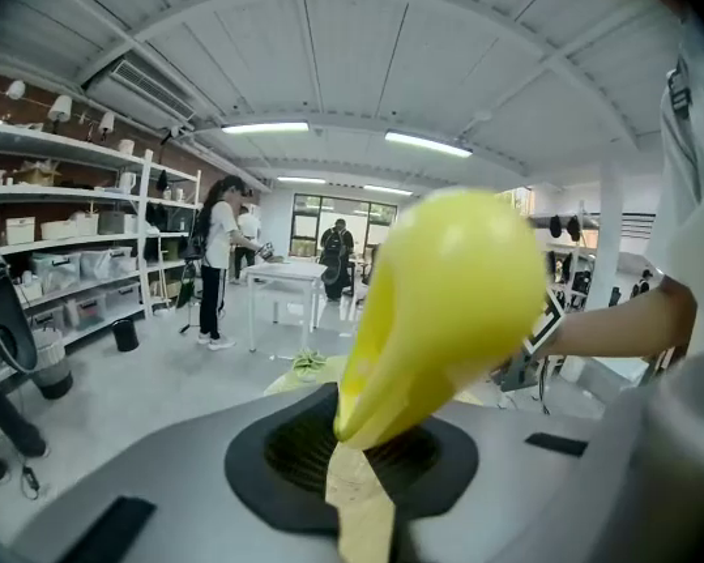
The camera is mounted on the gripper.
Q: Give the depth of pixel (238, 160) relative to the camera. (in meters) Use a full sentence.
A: The picture puts pixel (238, 160) at a depth of 3.71 metres.
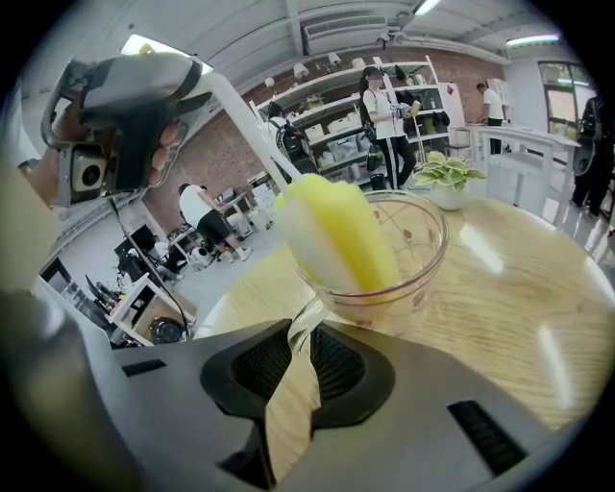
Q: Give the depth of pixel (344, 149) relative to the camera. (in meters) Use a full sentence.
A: The picture puts pixel (344, 149) at a depth of 1.83 metres.
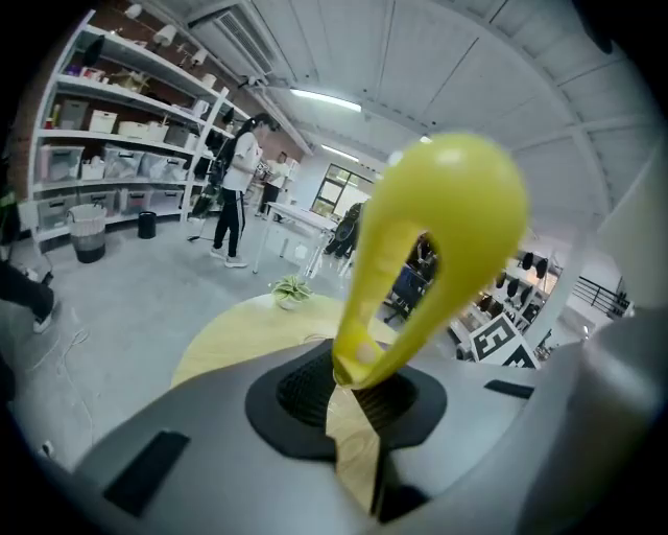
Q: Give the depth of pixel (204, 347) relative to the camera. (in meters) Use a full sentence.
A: The picture puts pixel (204, 347) at a depth of 0.19 metres.
